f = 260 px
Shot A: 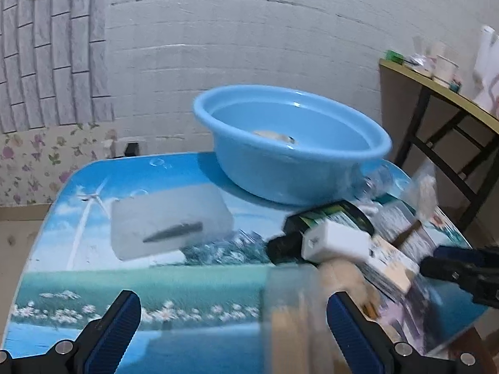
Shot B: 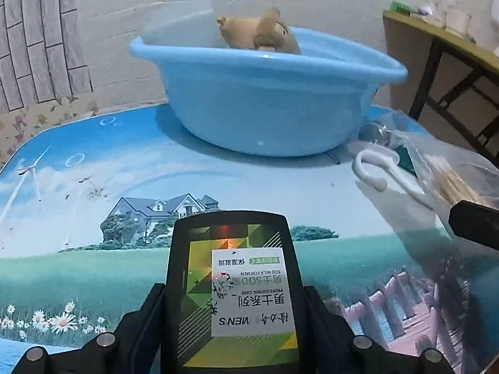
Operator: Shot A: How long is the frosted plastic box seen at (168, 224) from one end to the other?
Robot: It's 4.4in long.
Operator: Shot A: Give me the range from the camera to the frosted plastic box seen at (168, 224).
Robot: About 8.8in from the camera.
